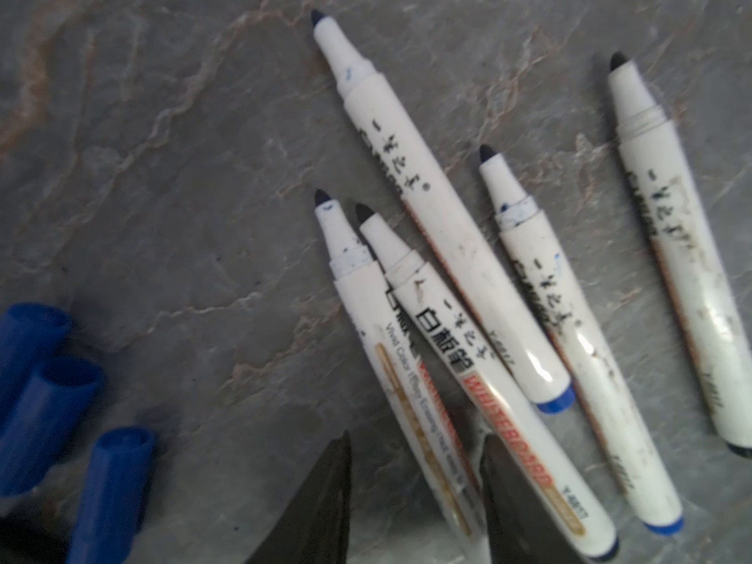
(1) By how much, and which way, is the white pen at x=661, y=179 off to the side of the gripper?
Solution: 7.4 centimeters to the right
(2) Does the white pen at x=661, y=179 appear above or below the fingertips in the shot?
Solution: Above
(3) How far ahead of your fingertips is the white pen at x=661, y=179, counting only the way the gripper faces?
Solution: 3.1 centimeters
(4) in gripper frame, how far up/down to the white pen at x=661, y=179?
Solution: 7.0 centimeters up
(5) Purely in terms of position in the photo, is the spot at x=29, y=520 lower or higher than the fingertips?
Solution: Lower
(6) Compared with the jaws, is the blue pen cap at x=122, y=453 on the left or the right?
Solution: Left
